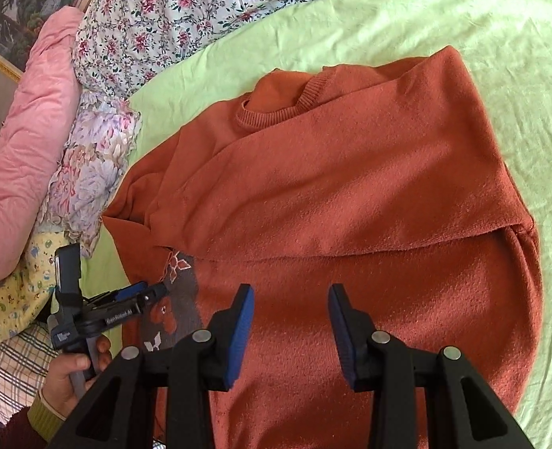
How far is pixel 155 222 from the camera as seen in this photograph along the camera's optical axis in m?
0.33

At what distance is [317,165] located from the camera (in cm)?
23.5

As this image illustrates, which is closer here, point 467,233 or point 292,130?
point 467,233

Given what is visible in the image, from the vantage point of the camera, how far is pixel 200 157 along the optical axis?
344 millimetres

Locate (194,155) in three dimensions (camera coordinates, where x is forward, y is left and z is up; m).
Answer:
(0.352, 0.124, 0.105)

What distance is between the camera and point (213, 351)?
7.5 cm

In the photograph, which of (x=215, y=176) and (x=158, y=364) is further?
(x=215, y=176)

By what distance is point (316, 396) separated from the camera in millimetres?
159

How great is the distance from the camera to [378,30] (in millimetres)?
240

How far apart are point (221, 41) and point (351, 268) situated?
45.3cm

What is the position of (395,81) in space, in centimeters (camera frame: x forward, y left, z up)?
(20.5, -12.3, 15.2)

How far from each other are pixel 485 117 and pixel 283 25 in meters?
0.33

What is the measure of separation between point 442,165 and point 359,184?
74 mm

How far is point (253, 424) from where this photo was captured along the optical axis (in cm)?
17.1

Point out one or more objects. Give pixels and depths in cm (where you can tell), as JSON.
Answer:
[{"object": "green sheet", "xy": [532, 104]}, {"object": "pink duvet", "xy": [25, 124]}, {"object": "sweater", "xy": [352, 184], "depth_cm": 19.9}, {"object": "floral pillow", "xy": [89, 168], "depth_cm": 51.5}, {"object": "yellow printed cloth", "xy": [9, 291]}, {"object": "plaid cloth", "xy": [17, 367]}]

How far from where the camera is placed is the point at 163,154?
418mm

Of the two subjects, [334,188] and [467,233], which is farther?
[334,188]

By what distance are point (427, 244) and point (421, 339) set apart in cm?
6.6
